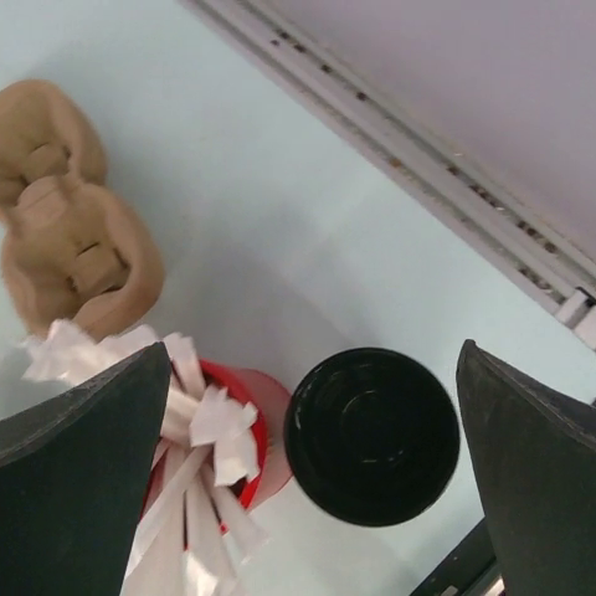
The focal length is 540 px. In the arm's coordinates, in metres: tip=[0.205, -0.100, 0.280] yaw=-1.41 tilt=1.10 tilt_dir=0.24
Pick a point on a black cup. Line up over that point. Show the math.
Black cup: pixel (371, 419)
Where the gripper would land: (361, 386)
Offset right in the image ≈ 0.005 m
Offset up in the image ≈ -0.020 m
Image right, in the arm's axes = (cos(yaw), sin(yaw)) = (cos(-1.41), sin(-1.41)) = (0.160, -0.987)
Image up, in the arm's axes = (-sin(yaw), cos(yaw)) = (0.987, 0.160)
Move = offset right · image right + offset up · image up = 0.005 · (0.160, -0.987) + (-0.020) · (0.987, 0.160) = (-0.019, -0.008) m
New position = tip + move = (0.205, -0.100) + (-0.019, -0.008) = (0.186, -0.108) m
Distance to move = √((-0.019)² + (-0.008)²) = 0.021 m
Lined up to begin with (within 0.02 m)? 0.021 ≥ 0.02, so no
